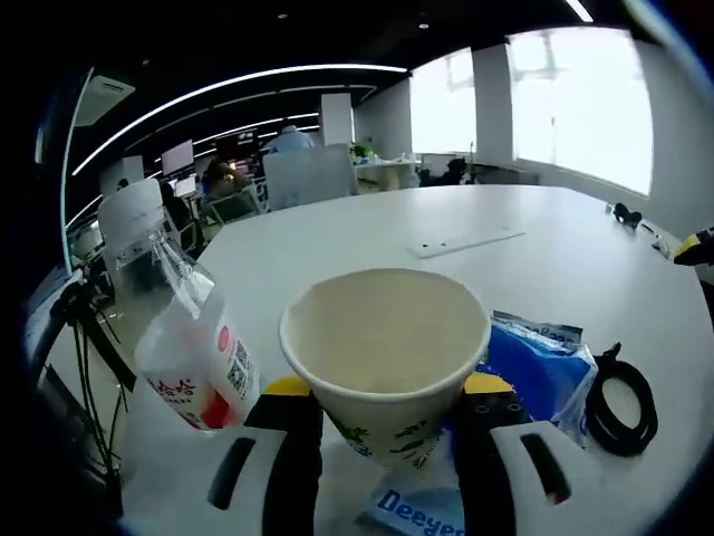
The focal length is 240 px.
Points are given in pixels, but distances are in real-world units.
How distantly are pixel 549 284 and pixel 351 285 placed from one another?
314 mm

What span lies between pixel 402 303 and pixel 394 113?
211.51 inches

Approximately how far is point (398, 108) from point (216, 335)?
5.256 metres

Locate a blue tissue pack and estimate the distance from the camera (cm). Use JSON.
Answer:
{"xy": [524, 365], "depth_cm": 12.9}

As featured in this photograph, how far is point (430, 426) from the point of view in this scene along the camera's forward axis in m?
0.075

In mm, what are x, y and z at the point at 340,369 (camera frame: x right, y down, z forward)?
(-18, 46, 107)

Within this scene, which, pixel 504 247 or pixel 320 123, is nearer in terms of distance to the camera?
pixel 504 247

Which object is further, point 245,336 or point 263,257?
point 263,257

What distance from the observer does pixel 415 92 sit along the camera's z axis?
135.57 inches

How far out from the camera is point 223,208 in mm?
1660

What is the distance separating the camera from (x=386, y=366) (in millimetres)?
117

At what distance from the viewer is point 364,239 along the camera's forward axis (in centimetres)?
45.9

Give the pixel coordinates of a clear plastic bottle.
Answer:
(183, 352)

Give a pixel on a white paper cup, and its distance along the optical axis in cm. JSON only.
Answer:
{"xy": [384, 347], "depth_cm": 11.4}

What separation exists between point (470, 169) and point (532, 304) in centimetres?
292.0

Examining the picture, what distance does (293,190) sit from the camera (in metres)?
1.002

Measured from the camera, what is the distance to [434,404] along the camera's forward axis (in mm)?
64

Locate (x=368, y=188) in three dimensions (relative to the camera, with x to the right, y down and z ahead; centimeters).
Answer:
(-20.6, -189.0, 494.0)

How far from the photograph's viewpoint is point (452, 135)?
309.6 cm

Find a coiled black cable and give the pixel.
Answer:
(623,388)

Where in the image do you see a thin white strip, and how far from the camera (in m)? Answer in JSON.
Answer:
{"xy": [466, 241], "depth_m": 0.421}

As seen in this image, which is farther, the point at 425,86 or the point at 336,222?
the point at 425,86
